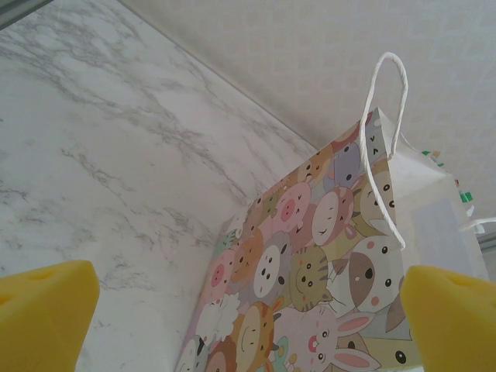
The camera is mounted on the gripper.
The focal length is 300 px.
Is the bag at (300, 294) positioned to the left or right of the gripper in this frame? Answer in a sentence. It's right for the bag.
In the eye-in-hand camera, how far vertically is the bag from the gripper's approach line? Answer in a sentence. That's 108 mm down, gripper frame.
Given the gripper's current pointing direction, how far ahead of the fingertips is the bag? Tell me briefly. Around 88 mm forward.
